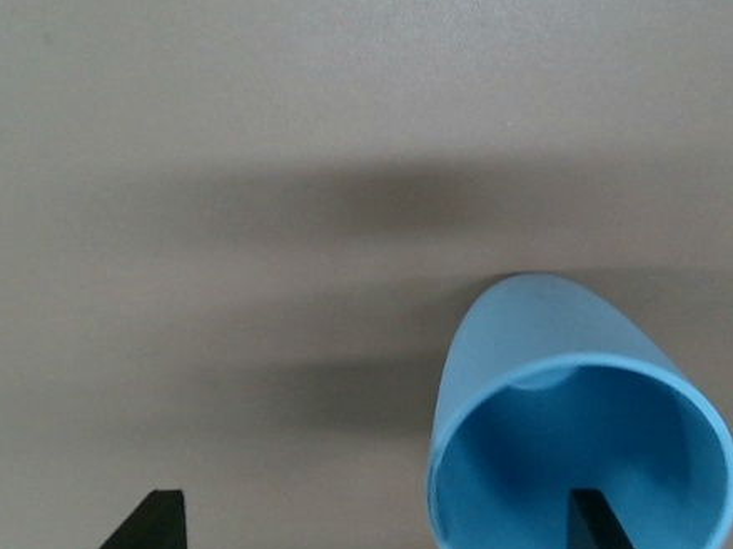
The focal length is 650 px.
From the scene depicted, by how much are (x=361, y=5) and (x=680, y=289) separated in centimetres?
16.1

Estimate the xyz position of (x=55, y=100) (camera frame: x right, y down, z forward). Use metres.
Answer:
(-0.114, -0.064, 0.247)

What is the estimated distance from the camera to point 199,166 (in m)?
0.249

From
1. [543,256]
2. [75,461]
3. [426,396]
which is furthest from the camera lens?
[75,461]

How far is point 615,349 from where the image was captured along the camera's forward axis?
0.561 feet

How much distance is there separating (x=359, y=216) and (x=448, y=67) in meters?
0.064

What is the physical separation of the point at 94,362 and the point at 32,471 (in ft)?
0.221

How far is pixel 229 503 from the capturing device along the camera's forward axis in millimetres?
301

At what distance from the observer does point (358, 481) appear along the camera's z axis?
0.951 feet

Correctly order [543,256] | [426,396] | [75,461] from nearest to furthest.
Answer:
[543,256]
[426,396]
[75,461]

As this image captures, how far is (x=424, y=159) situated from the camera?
239 millimetres

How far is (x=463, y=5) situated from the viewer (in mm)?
219

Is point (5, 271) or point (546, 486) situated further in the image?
point (5, 271)

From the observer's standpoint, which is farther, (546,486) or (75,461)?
(75,461)

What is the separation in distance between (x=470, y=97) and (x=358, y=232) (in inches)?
2.60

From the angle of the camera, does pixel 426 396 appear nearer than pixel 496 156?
No

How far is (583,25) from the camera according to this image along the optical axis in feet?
0.710

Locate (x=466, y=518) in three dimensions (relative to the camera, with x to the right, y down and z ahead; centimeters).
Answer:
(3.2, 7.8, 20.7)

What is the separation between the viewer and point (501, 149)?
23.4 cm

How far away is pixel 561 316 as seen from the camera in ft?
0.649

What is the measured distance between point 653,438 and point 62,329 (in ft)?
0.771

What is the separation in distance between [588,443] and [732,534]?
0.355 feet

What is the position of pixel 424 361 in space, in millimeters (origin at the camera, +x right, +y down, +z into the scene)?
(24, 36, 267)
